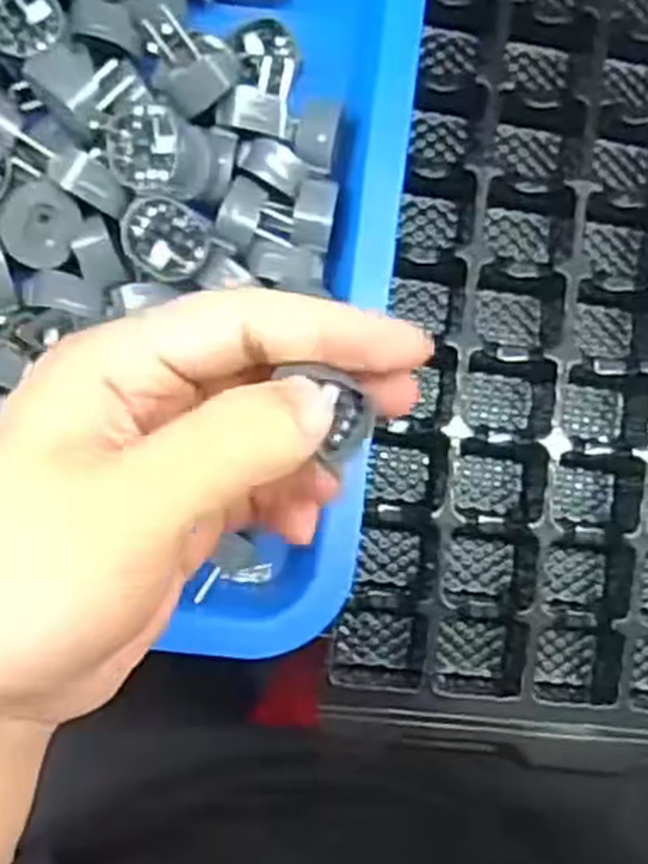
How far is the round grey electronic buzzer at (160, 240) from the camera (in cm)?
31.1
